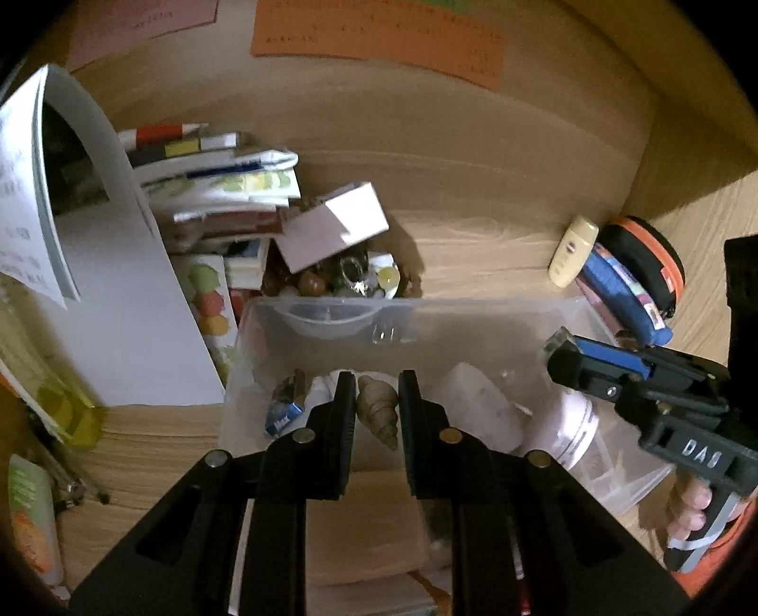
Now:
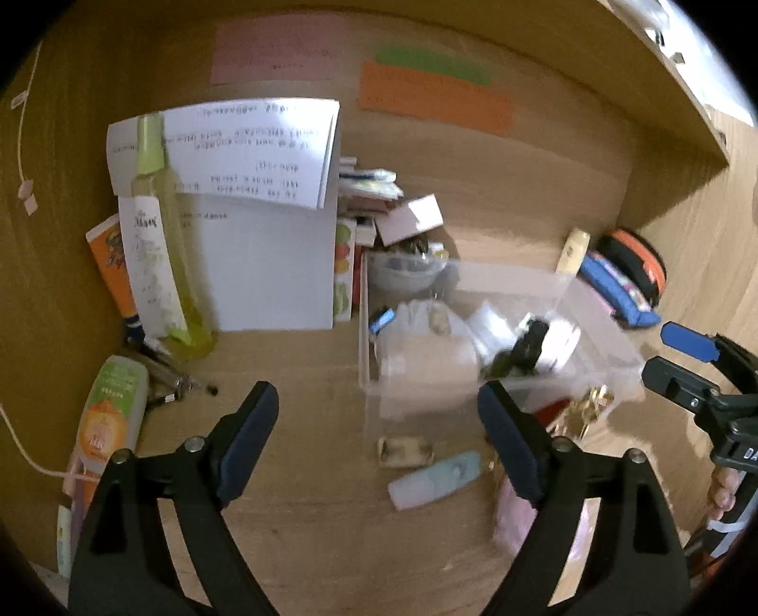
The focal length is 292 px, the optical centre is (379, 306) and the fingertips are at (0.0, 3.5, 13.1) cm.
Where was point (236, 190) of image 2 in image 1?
[9, 270]
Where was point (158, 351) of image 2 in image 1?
[54, 437]
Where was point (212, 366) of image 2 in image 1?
[104, 458]
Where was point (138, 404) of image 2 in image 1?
[45, 514]
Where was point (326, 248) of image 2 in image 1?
[179, 306]
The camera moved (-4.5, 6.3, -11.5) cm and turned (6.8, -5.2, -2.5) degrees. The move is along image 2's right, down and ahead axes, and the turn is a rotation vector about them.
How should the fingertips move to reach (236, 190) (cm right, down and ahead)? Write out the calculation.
Same point in image 1: (9, 270)
Lens distortion: too large to triangulate
Estimated depth ≈ 16.8 cm
Right of the camera ≈ -9.6 cm
Down from the camera ≈ -7.8 cm
From the fingertips = (right, down, depth) - fingertips = (-9.6, -7.8, 16.8) - (0.0, 3.5, 13.1) = (-9.6, -11.3, 3.7) cm
Between the fingers? no
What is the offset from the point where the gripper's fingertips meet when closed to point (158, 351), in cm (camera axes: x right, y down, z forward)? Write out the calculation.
Same point in image 1: (54, 437)
Lens distortion: too large to triangulate
Estimated depth ≈ 22.2 cm
Right of the camera ≈ -21.5 cm
Down from the camera ≈ 4.4 cm
From the fingertips = (right, down, depth) - fingertips = (-21.5, 4.4, 22.2) - (0.0, 3.5, 13.1) = (-21.5, 0.9, 9.1) cm
Between the fingers? no
